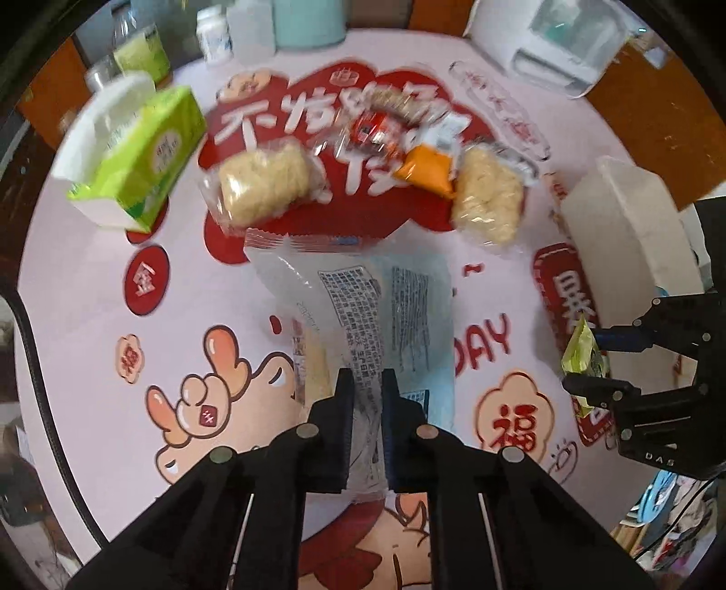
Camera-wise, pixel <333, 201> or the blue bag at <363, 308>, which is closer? The blue bag at <363, 308>.
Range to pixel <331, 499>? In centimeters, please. 16.1 cm.
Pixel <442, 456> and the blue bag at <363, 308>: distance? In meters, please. 0.067 m.
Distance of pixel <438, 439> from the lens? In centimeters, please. 6.7 cm.
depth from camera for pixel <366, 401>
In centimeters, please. 11.1 cm.
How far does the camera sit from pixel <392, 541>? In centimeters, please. 15.5 cm.
